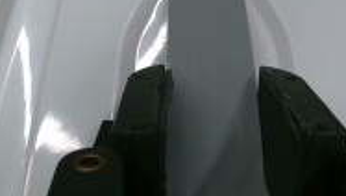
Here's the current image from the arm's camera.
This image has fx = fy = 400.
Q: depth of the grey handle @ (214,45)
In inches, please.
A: About 4.6 inches.
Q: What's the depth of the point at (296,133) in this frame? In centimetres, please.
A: About 7.6 centimetres.
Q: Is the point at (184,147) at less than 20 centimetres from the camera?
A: Yes.
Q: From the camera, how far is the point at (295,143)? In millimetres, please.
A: About 77 millimetres.
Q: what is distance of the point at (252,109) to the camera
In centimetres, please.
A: About 10.4 centimetres.
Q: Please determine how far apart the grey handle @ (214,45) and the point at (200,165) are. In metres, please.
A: About 0.039 metres.
